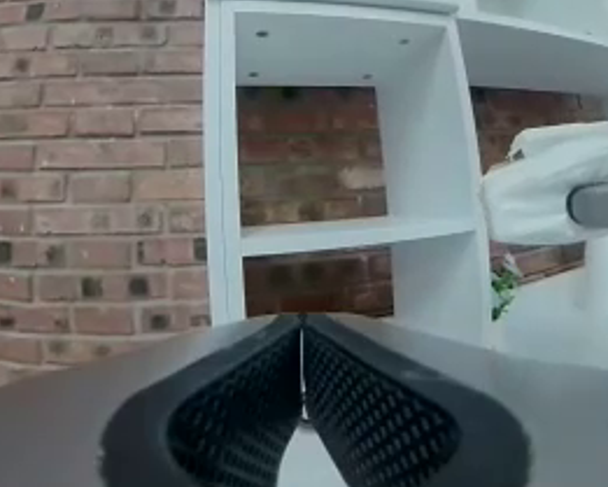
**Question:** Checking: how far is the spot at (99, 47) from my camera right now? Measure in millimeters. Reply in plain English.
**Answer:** In this image, the depth of the spot at (99, 47) is roughly 522 millimeters.

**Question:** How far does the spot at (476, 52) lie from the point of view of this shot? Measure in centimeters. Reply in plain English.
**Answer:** Measured from the camera, the spot at (476, 52) is 46.1 centimeters away.

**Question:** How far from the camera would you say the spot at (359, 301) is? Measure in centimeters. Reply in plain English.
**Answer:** The spot at (359, 301) is at a depth of 68.4 centimeters.

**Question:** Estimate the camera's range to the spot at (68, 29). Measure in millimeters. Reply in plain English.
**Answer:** The spot at (68, 29) appears at a camera distance of 502 millimeters.

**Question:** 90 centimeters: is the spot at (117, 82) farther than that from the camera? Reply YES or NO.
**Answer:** NO

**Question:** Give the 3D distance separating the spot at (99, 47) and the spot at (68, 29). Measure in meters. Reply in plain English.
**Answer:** The Euclidean distance from the spot at (99, 47) to the spot at (68, 29) measures 0.080 meters.

